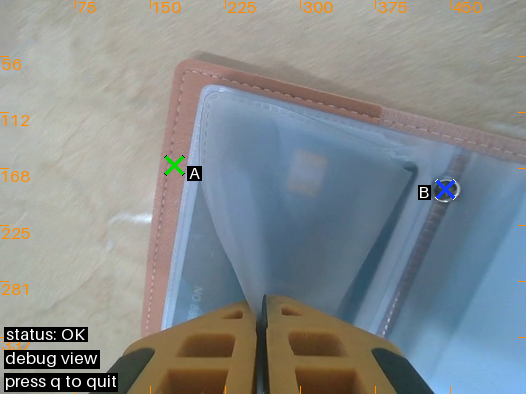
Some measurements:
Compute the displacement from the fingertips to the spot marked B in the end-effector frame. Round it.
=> Right: 5 cm, up: 3 cm and forward: 1 cm
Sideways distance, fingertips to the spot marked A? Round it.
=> Left: 3 cm
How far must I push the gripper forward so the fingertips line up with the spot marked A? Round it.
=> 3 cm
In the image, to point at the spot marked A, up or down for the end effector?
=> Up
